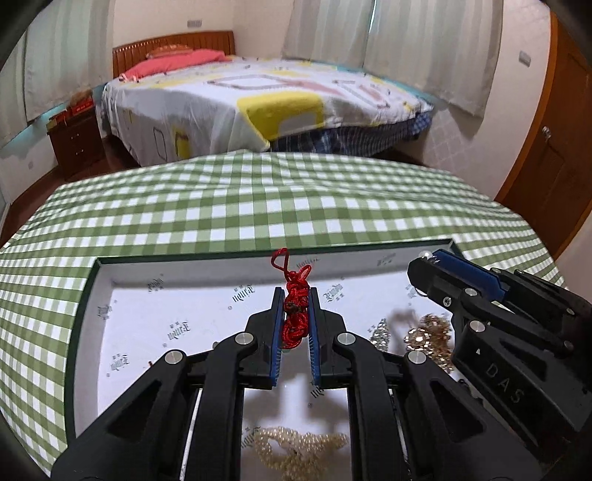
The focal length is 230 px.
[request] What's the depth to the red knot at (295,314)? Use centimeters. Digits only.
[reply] 11.0
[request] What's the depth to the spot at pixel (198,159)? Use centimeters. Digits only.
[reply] 31.1
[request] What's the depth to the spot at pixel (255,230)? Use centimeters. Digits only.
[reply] 21.7
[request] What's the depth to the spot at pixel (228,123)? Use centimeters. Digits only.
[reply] 34.0
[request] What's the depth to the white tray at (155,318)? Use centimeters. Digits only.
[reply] 14.3
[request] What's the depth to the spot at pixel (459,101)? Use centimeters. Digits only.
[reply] 94.2
